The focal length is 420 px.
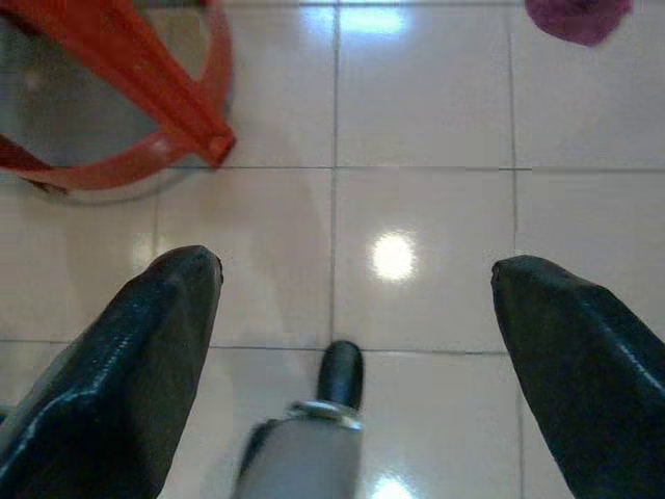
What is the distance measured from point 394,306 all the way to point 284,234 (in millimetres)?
202

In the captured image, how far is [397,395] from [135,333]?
0.60m

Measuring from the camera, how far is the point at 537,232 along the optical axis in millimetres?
635

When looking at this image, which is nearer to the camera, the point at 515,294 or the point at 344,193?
the point at 515,294

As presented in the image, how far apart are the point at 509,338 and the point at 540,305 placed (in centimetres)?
1.7

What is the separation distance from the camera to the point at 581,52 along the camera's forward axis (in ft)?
2.17

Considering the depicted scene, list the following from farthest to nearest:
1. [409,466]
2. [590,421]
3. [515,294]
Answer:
[409,466]
[515,294]
[590,421]

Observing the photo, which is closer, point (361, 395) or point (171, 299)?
point (171, 299)

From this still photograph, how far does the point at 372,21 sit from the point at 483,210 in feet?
1.17

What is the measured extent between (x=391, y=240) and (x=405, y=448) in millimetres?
304

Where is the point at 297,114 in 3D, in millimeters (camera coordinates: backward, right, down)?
(-674, -59, -208)

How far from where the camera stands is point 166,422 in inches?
2.81

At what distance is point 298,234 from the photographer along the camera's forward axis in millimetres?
656

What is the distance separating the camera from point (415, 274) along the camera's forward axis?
63.9cm

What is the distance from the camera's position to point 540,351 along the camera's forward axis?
0.08 meters

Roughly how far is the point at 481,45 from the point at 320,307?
487 mm

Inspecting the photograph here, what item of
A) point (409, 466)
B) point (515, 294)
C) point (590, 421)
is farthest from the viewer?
point (409, 466)

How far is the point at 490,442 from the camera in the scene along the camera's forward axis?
602 millimetres

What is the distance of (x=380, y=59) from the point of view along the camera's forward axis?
0.68 metres

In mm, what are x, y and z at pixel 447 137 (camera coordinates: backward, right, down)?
(-656, 177, -167)

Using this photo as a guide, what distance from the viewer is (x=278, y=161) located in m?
0.67

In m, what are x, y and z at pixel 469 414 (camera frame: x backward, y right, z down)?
(-0.609, 0.196, 0.247)
